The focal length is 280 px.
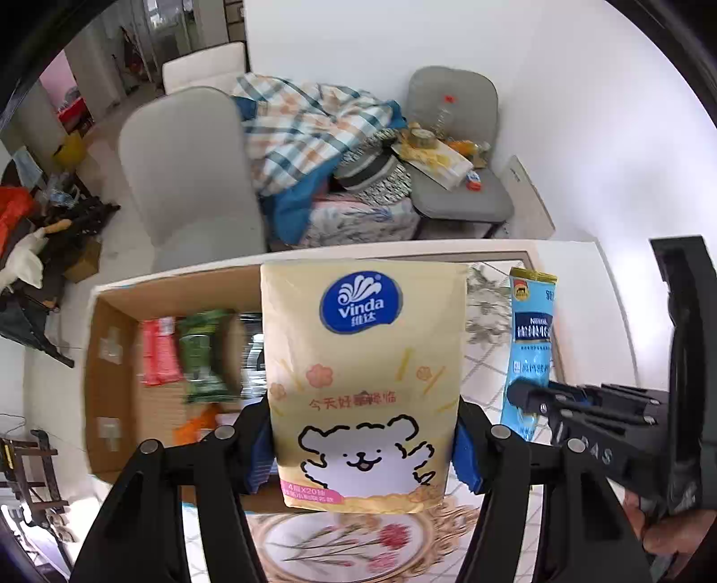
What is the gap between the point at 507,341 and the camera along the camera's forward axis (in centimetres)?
38.3

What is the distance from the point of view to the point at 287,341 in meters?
0.08

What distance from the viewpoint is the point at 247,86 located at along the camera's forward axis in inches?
24.73

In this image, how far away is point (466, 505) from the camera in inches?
11.45

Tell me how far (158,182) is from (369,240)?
0.78 m

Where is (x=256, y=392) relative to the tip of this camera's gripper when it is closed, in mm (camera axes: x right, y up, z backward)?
(-127, -73, -179)

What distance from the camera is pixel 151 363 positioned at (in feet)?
0.94

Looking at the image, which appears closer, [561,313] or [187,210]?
[561,313]

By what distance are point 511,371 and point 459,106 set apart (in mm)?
999

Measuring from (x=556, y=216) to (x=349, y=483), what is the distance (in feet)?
3.03

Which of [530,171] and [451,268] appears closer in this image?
[451,268]

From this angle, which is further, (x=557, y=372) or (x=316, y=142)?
(x=316, y=142)

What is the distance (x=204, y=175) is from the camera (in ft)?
1.92

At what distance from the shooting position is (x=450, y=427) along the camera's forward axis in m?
0.09

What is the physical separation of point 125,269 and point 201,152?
108.0 cm

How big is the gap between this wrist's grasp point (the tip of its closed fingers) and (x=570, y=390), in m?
0.14

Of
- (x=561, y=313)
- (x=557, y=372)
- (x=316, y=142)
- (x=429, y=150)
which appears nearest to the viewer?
(x=557, y=372)

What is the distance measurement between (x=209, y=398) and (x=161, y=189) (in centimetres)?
63.8

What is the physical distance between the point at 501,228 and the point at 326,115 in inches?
30.58

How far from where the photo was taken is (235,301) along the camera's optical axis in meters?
0.33

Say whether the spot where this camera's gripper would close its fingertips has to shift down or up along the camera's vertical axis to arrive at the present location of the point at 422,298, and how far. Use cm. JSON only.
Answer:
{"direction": "up", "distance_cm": 3.7}

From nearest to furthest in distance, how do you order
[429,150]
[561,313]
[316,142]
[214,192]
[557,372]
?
[557,372] → [561,313] → [214,192] → [316,142] → [429,150]

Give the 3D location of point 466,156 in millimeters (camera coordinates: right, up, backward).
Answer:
(407, 568, -890)

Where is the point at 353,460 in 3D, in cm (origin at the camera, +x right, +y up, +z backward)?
(-0.2, -5.4, -8.4)

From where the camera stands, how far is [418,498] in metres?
0.09

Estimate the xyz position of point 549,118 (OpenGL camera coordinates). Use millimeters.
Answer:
(612, 603, -575)

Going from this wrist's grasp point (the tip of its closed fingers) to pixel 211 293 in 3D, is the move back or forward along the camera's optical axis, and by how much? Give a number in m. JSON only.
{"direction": "forward", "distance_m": 0.167}
